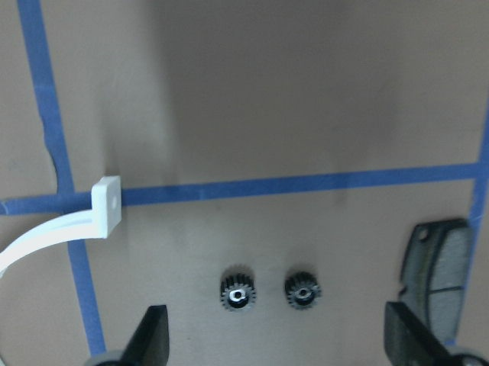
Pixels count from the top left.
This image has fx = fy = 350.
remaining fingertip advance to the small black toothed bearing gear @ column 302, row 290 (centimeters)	8.3
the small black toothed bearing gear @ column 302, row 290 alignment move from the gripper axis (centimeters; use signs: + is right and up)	+2.7, -2.5
